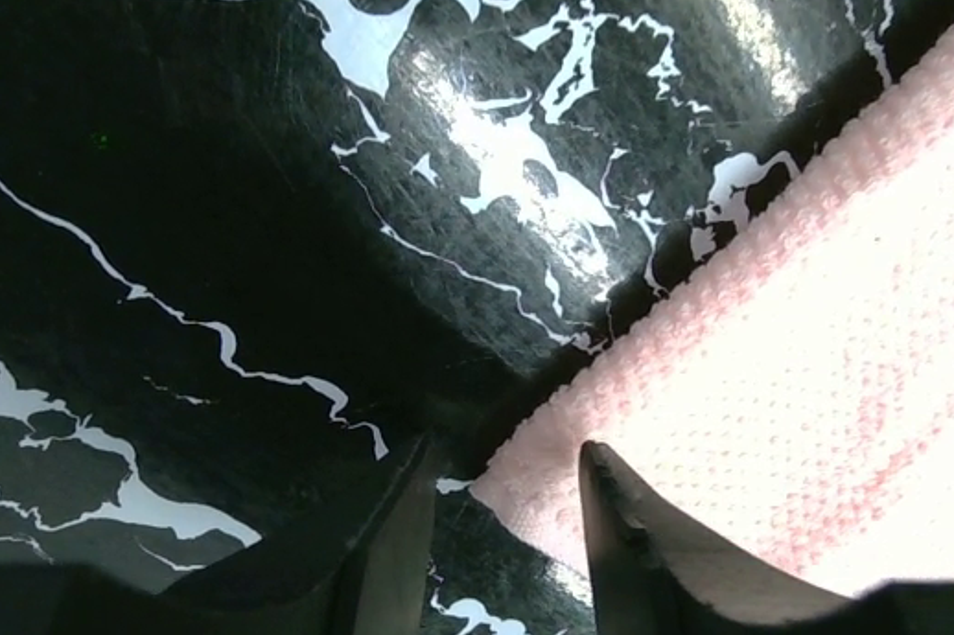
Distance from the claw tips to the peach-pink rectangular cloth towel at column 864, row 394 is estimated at 9.4 cm.
